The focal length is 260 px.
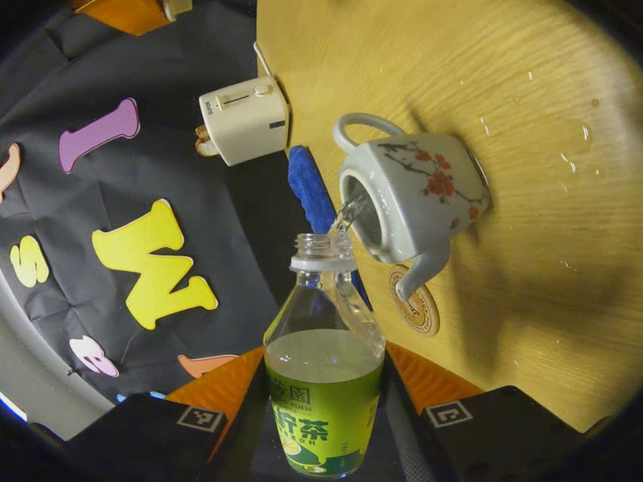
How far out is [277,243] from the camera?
0.609 meters

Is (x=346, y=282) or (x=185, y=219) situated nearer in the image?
(x=346, y=282)

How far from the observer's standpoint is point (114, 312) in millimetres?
547

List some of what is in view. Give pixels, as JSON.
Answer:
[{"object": "round cork coaster", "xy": [421, 312]}, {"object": "clear water bottle", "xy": [323, 405]}, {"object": "white flowered teapot", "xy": [417, 196]}]

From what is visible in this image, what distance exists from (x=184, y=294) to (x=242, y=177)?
36.9cm

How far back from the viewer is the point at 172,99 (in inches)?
18.96

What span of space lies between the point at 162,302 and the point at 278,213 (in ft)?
1.374

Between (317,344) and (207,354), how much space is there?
2.319ft

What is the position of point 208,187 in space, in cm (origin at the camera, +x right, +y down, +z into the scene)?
(-27.1, -14.5, 55.6)

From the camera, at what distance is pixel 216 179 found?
558mm

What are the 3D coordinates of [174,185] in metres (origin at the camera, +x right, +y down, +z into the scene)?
(-0.362, -0.153, 0.537)

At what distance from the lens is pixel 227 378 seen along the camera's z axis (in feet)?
0.296

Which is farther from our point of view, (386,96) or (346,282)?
(386,96)

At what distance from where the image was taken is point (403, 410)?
0.068 metres

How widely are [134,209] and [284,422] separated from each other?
0.659m

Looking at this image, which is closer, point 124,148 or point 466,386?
point 466,386

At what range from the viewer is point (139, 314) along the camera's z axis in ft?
1.846

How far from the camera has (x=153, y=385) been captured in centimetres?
61.5
